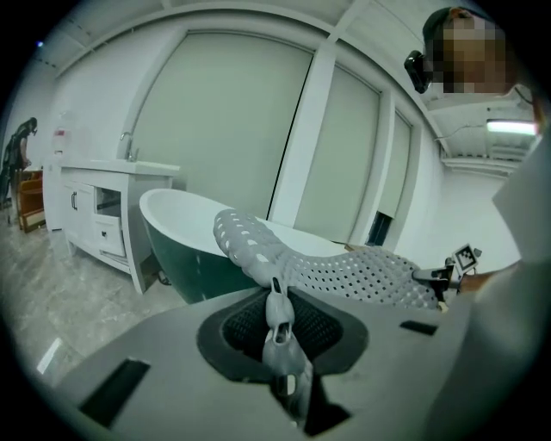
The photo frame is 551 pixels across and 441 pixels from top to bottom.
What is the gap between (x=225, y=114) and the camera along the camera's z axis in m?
0.905

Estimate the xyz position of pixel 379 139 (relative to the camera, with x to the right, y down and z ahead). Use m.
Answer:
(1.184, -0.931, 1.123)

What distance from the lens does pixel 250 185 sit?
112.0cm

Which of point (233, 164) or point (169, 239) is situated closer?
point (169, 239)

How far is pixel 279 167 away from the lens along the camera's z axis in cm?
112.3

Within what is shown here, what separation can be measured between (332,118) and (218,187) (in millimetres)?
1301

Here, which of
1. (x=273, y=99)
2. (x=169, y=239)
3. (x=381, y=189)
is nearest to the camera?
(x=169, y=239)

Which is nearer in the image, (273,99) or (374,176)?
(273,99)

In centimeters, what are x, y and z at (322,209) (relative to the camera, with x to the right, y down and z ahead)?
(47.1, -11.2, 128.7)

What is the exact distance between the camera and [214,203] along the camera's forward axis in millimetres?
886

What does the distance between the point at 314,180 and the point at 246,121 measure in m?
0.817

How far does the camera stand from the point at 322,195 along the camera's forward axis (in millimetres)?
1243

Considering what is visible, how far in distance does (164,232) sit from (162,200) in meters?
0.382

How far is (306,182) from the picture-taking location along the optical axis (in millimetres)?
1180

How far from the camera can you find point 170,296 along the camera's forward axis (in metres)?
0.667

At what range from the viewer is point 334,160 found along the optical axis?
1169 millimetres

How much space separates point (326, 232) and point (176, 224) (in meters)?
1.336

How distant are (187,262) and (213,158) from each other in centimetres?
98.6

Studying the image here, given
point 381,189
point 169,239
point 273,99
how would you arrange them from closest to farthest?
point 169,239, point 273,99, point 381,189

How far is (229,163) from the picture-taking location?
103.4 centimetres

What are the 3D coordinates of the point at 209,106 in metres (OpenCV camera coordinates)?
(-0.587, -1.008, 0.849)

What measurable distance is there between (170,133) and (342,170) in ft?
5.529
